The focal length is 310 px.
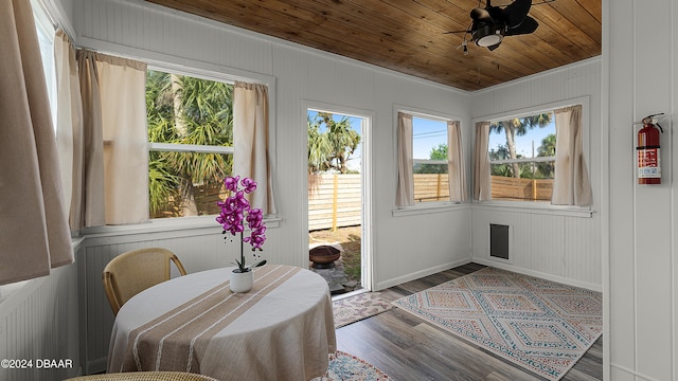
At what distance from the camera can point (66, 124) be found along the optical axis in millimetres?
1827

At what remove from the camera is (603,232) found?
1557mm

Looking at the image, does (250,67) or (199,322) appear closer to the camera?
(199,322)

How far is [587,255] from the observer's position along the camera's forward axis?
3592 millimetres

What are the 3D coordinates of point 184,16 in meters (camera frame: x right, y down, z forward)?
(-1.22, -1.38, 2.43)

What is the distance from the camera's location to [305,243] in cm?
307

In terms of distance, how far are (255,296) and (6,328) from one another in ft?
2.88

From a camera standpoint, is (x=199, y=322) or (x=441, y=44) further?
(x=441, y=44)

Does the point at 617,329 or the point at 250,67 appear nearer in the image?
the point at 617,329

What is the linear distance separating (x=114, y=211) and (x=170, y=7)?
158 cm

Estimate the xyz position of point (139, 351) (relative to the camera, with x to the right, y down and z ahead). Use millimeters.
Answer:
(-746, 604, 1150)

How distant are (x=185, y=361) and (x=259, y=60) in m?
2.47

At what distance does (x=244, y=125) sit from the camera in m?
2.68

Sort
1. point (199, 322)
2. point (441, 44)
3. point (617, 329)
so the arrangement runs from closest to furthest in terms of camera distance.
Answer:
point (199, 322)
point (617, 329)
point (441, 44)

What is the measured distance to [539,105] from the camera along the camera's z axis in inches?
156

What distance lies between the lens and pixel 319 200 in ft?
17.4

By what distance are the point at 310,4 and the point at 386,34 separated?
0.83 m

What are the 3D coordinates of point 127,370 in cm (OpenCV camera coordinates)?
(-80, 68, 116)

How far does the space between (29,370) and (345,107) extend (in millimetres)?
2993

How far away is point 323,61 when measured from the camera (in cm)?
322

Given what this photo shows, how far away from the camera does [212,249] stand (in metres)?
2.58

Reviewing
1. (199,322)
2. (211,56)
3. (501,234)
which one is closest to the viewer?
(199,322)

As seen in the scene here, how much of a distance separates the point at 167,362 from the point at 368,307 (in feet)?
7.53
